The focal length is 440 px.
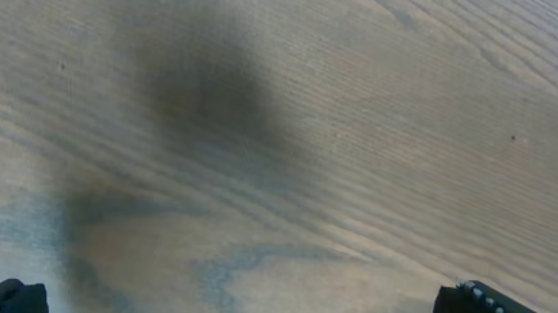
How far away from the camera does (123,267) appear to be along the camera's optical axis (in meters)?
0.227

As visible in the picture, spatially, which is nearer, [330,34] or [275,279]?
[275,279]

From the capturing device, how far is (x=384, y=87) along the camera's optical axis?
32.0cm

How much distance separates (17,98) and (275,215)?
0.520 ft

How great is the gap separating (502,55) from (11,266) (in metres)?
0.380

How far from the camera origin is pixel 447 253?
0.306 metres

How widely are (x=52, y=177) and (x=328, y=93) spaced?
0.587 feet

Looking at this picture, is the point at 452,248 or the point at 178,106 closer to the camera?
the point at 178,106

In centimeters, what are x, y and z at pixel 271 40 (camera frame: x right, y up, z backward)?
(-0.5, 7.7, -29.4)

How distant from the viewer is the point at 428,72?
33.8 centimetres

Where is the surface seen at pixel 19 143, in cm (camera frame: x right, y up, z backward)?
(-13.6, 0.7, -22.1)

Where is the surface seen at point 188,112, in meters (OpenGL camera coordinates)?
(-0.054, 0.026, -0.260)

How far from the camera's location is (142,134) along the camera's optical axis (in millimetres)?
247

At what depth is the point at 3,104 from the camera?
8.76 inches

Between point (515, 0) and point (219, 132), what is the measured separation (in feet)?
0.980

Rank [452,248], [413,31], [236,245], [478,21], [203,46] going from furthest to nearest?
[478,21] → [413,31] → [452,248] → [203,46] → [236,245]

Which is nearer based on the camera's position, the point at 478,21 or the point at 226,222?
the point at 226,222

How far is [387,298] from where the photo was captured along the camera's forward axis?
11.08 inches

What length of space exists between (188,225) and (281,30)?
144mm

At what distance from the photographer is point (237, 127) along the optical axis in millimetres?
270

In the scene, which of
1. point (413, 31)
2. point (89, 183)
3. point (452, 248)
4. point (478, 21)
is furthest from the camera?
point (478, 21)

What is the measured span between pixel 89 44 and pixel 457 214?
0.266 metres

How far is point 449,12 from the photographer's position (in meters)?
0.362
